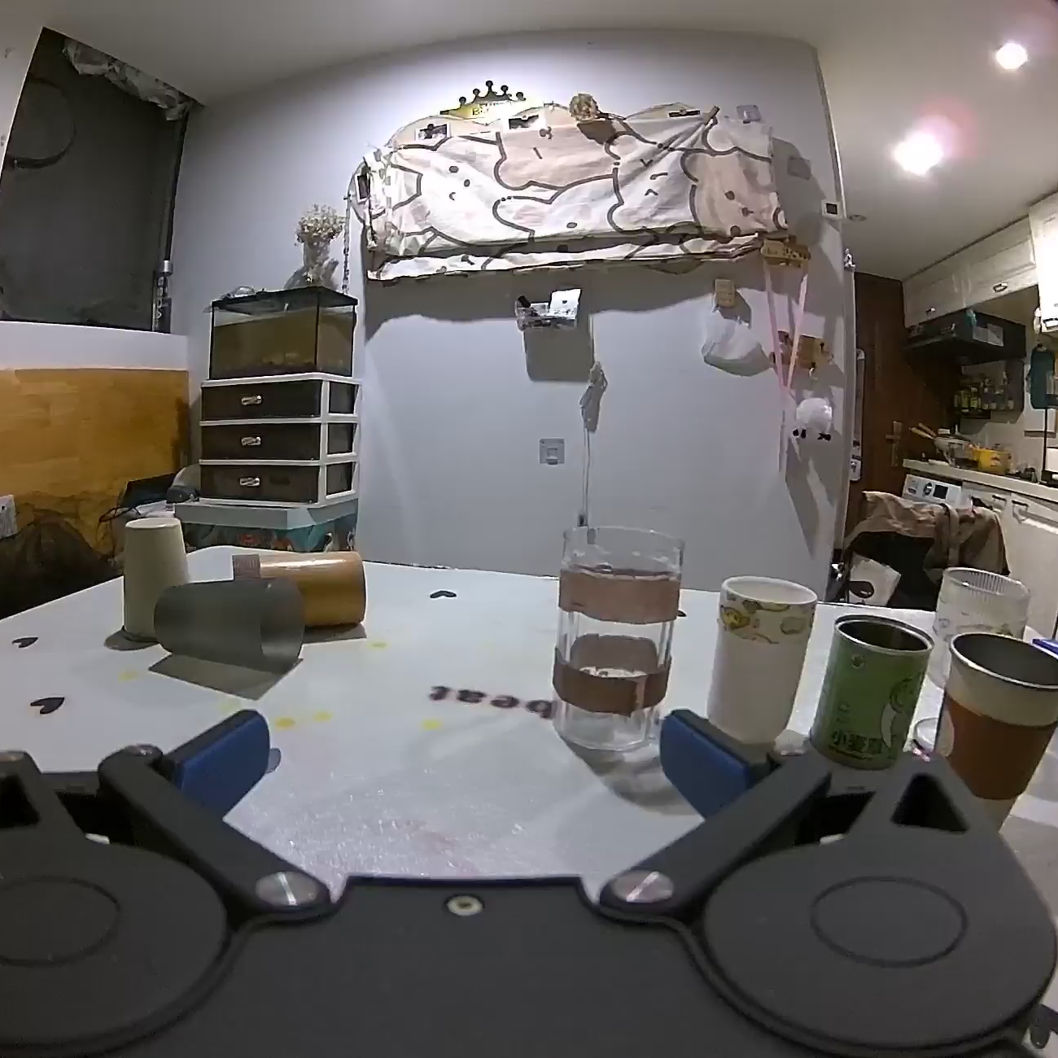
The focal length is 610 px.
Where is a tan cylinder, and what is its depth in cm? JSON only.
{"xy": [332, 578], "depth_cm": 55.8}
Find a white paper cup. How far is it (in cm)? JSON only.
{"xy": [766, 618], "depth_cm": 33.9}
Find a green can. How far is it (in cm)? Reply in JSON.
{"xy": [879, 655], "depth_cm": 31.2}
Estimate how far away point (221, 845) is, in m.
0.07
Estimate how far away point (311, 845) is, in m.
0.27
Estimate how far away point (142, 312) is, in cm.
145.6
